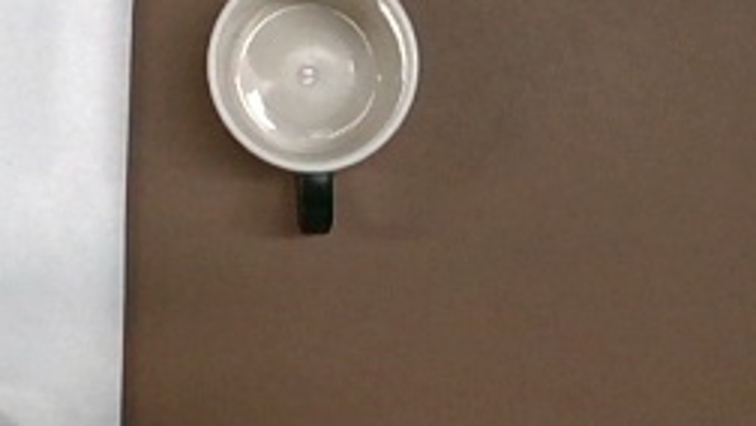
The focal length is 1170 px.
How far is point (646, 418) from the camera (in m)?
0.62
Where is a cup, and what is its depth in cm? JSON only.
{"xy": [313, 43], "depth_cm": 59.9}
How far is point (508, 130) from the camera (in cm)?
60.6
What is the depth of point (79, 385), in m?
0.62
